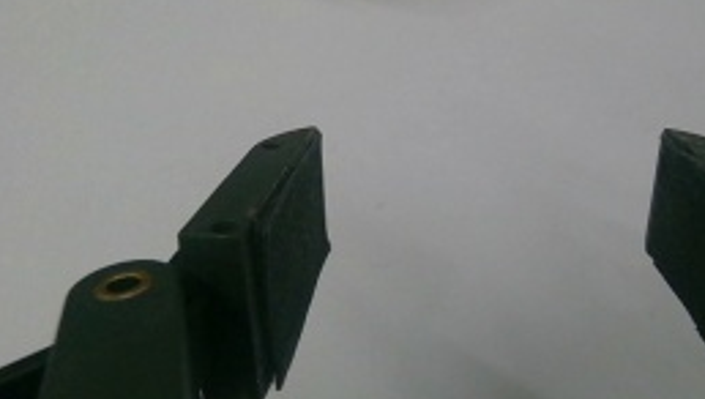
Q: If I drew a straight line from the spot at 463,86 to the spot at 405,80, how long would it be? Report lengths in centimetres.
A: 2.1 cm
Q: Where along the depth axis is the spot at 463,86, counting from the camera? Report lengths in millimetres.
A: 199 mm
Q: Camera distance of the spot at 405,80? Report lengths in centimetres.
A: 20.7 cm
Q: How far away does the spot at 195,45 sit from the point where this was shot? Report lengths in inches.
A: 9.7 in
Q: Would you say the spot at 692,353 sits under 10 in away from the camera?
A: Yes
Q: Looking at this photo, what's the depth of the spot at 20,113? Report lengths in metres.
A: 0.238 m
